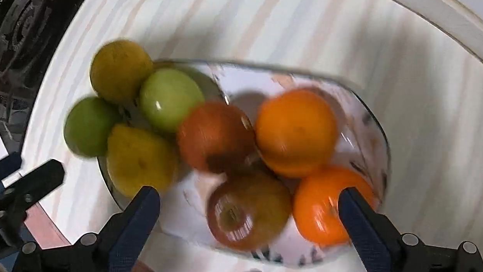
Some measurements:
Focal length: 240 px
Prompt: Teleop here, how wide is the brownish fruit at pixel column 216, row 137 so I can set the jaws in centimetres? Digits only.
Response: 5.2

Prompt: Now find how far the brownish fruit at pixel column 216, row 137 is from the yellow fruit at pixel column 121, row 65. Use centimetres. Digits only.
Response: 9.9

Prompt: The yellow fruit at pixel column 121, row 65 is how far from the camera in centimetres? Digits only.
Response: 16.7

